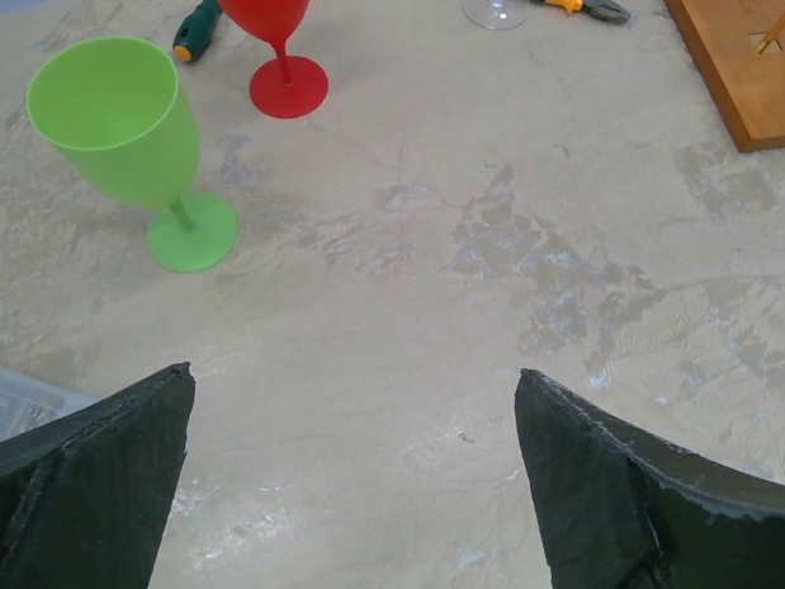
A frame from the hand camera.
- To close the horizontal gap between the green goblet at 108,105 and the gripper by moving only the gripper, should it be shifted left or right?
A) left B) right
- A
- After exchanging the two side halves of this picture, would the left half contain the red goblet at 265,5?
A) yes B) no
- B
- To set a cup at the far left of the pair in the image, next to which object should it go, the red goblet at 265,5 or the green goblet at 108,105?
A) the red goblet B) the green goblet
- B
